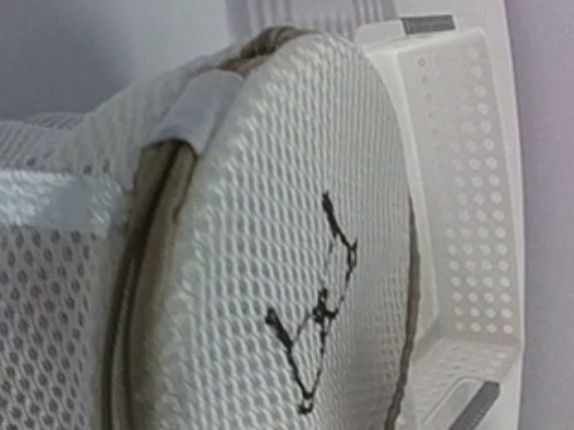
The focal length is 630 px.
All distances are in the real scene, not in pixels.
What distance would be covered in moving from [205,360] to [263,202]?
39mm

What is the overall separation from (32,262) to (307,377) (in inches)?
3.13

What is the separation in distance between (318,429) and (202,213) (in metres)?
0.082

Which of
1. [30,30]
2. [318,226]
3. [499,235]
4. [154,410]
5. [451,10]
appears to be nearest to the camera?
[154,410]

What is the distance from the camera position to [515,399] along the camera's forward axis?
0.783 meters

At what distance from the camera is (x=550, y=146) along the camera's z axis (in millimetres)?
791

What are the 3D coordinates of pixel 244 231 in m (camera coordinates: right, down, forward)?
(-0.009, 0.004, 0.141)

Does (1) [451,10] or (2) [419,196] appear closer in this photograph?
(2) [419,196]

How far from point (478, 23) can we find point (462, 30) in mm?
281

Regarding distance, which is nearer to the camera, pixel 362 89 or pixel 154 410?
pixel 154 410

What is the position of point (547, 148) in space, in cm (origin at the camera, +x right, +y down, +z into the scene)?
(35.0, -8.7, 79.6)

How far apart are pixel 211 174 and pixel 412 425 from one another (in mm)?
299

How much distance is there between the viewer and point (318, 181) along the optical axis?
170mm

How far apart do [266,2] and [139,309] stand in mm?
321

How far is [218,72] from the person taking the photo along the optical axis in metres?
0.143

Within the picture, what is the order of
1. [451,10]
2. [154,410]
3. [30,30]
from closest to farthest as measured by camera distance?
[154,410], [30,30], [451,10]

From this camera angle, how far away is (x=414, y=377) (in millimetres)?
517

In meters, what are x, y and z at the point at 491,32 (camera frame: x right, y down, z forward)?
(0.253, -0.217, 0.720)

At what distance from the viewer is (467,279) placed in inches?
21.63

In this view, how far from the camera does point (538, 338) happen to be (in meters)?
0.818

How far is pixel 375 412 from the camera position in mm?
212

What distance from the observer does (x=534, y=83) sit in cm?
79.7

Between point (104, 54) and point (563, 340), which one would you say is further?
point (563, 340)
